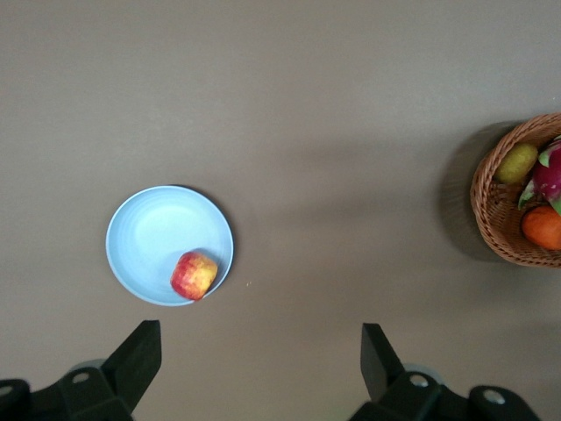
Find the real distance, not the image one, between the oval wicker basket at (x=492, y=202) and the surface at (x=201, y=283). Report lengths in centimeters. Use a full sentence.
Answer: The estimated distance from the surface at (x=201, y=283) to the oval wicker basket at (x=492, y=202) is 50.0 centimeters.
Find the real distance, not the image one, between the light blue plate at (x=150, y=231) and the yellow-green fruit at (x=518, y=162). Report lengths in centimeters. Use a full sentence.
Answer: The estimated distance from the yellow-green fruit at (x=518, y=162) to the light blue plate at (x=150, y=231) is 58.6 centimeters.
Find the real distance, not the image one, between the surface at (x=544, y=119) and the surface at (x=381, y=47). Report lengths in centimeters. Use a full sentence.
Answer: The estimated distance from the surface at (x=381, y=47) to the surface at (x=544, y=119) is 26.9 centimeters.
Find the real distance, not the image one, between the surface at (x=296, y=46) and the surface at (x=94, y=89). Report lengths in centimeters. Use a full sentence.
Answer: The estimated distance from the surface at (x=94, y=89) to the surface at (x=296, y=46) is 31.2 centimeters.
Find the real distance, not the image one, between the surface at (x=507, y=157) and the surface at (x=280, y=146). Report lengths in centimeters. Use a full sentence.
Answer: The estimated distance from the surface at (x=280, y=146) to the surface at (x=507, y=157) is 35.3 centimeters.
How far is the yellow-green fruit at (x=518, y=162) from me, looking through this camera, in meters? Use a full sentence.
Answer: From where the picture was taken, the yellow-green fruit at (x=518, y=162) is about 0.513 meters away.
